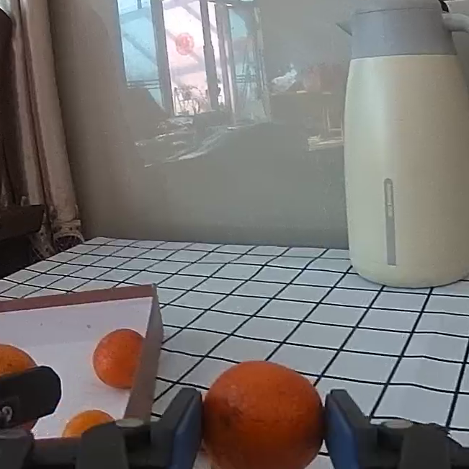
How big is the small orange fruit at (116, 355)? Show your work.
Actual span ≈ 4.0 cm
Opposite edges: (108, 385), (124, 328)
Span in the image = √((124 - 108)² + (385 - 328)²) = 59 px
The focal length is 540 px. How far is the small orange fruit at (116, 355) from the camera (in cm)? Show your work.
Depth = focal length × actual span / span in the image = 540 × 4.0 / 59 = 36.6 cm
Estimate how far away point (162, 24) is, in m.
0.674
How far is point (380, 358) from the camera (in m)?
0.377
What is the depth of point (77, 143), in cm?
80.9
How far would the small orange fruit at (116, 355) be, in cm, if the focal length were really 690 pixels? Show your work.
Depth = focal length × actual span / span in the image = 690 × 4.0 / 59 = 46.8 cm
